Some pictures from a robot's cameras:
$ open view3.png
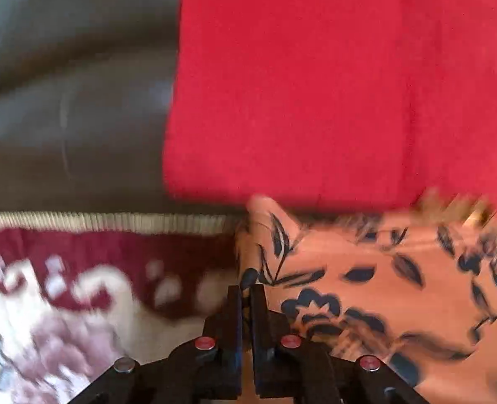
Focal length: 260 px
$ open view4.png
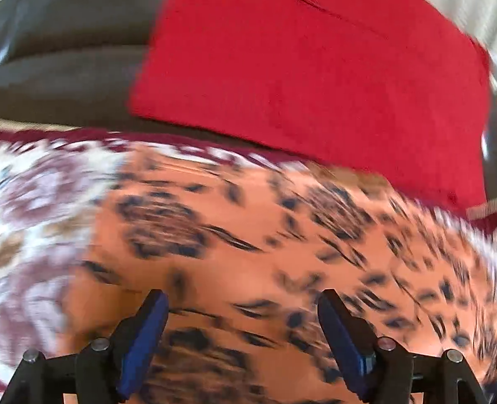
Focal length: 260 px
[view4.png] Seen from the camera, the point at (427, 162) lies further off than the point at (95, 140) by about 16.4cm.
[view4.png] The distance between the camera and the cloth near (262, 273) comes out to 19.4cm.
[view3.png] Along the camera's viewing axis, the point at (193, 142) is 22.1cm out.
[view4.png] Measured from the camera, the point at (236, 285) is 18.1cm away.
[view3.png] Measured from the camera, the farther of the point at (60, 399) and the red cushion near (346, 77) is the red cushion near (346, 77).
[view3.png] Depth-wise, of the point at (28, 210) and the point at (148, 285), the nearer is the point at (148, 285).
